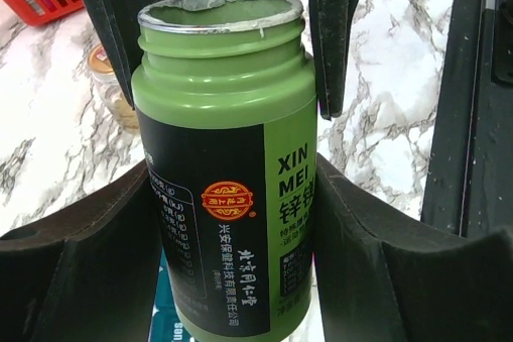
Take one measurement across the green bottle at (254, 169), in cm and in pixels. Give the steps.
Real size ≈ 4.3 cm
Edges: (150, 177), (314, 166)
Size in the image = sqrt((314 - 150)^2 + (177 - 166)^2) = 164 px
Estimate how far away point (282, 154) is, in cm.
9.4
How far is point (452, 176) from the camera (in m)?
0.356
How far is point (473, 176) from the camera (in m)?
0.352
